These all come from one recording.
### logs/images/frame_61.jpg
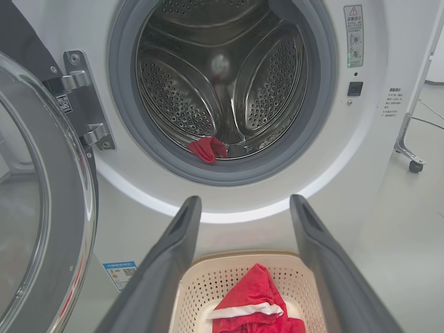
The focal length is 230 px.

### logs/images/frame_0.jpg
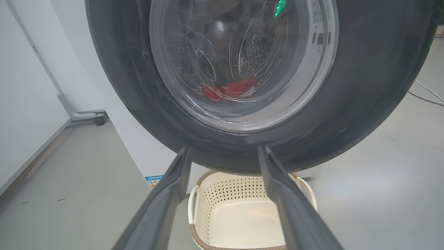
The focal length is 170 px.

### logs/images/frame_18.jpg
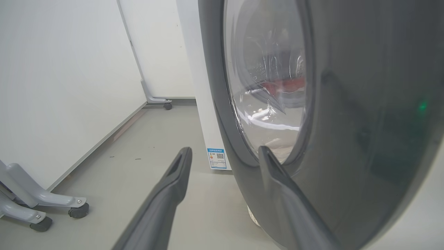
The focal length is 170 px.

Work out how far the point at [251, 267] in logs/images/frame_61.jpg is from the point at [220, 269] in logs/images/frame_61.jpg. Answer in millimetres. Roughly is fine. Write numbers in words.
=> sixty-eight millimetres
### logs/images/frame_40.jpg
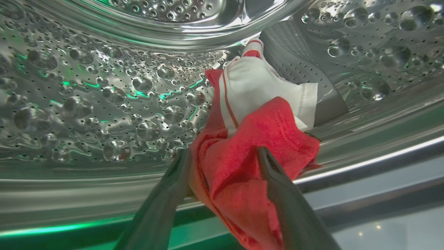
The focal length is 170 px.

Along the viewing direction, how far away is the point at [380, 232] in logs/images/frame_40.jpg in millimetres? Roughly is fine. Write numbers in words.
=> three hundred twenty-three millimetres
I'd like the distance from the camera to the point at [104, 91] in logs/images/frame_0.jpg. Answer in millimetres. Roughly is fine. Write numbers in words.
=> three hundred six millimetres
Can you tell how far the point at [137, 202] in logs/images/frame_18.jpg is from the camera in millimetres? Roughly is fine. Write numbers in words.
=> five hundred thirty millimetres
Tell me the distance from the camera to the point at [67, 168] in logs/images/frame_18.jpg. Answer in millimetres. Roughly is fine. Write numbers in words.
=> six hundred thirty-two millimetres
